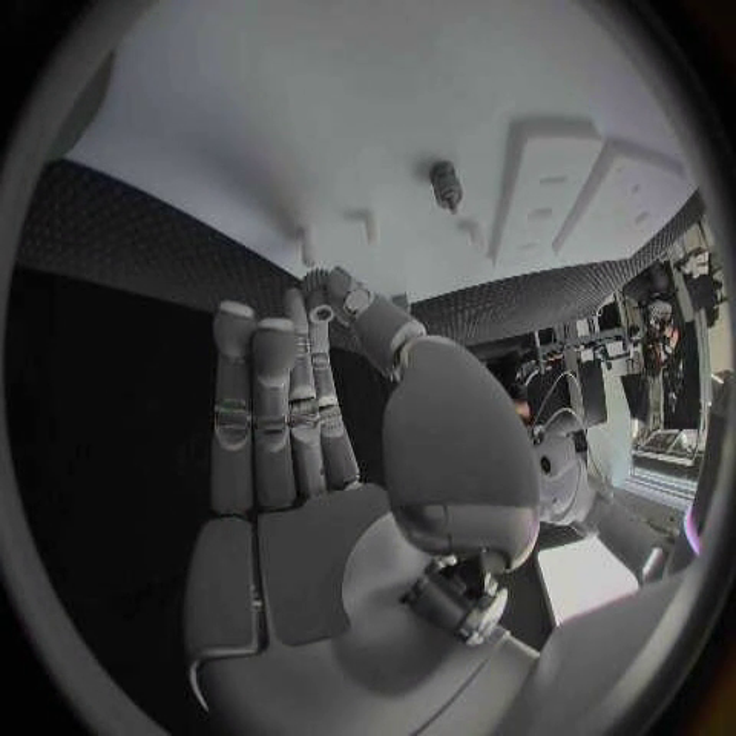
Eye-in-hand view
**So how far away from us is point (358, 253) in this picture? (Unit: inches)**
About 6in from the camera.

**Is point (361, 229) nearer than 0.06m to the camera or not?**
no

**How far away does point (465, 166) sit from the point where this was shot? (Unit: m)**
It's roughly 0.08m from the lens.

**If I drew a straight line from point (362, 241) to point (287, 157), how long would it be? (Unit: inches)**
Close to 3in.

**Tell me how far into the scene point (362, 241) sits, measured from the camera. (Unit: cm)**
Approximately 13cm.

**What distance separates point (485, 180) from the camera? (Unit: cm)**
It's roughly 8cm from the lens.

